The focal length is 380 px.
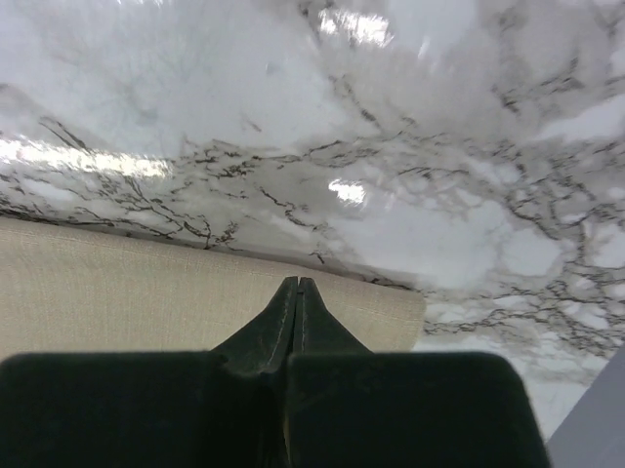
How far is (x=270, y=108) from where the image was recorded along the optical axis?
0.14 meters

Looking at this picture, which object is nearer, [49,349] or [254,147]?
[254,147]

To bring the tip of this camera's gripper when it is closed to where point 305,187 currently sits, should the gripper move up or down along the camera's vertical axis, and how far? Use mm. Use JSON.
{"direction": "up", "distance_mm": 39}

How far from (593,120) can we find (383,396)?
17.2 cm

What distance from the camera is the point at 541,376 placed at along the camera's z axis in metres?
0.23

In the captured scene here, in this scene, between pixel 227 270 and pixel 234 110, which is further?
pixel 227 270

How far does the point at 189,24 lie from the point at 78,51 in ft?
0.12

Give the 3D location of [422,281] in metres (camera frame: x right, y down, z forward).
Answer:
(0.052, 0.022, 0.185)

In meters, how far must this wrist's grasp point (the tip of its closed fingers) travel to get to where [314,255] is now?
0.03

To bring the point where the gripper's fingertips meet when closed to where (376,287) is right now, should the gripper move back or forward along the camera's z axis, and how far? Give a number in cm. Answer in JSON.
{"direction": "forward", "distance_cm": 2.8}

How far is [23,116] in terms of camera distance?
0.436ft

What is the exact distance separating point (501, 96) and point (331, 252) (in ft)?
0.30

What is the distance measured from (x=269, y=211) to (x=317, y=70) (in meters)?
0.06

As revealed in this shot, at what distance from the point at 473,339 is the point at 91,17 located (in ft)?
0.72

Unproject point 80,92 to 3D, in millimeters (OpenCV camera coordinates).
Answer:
(-81, -50, 131)

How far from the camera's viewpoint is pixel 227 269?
0.550 feet

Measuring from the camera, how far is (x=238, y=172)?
0.492 feet

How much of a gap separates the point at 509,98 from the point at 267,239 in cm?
11.1

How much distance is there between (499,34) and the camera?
0.13 meters

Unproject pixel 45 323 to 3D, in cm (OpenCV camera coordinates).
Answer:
(-12.3, 4.0, 17.3)

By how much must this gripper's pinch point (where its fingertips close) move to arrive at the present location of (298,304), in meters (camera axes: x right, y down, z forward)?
(0.001, 0.001, -0.035)

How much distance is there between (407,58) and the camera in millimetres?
135

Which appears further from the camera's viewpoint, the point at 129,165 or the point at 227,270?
the point at 227,270

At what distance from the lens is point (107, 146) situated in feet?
0.46

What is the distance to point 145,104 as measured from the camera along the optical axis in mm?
135
